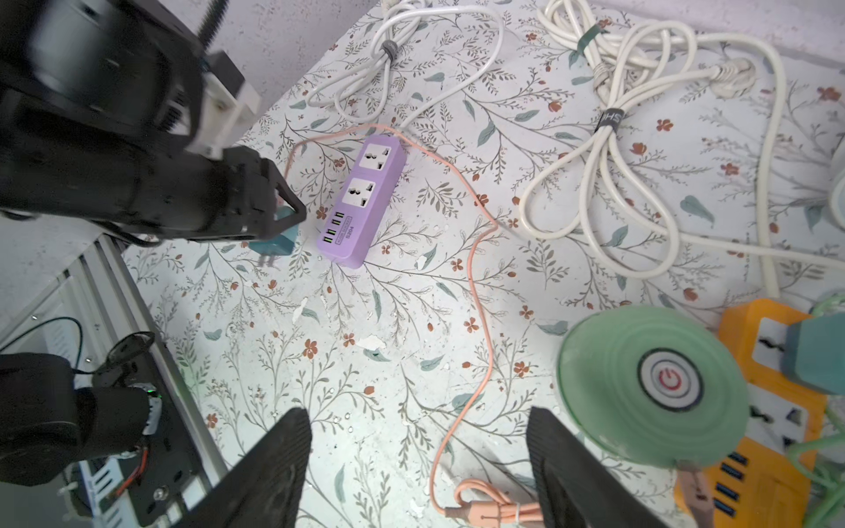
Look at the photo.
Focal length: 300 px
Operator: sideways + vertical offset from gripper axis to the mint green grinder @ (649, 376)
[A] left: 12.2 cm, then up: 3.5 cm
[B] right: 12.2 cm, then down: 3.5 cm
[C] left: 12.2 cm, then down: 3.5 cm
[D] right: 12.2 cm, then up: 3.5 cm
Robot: B
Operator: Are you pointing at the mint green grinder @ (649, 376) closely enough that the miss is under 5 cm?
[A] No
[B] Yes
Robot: A
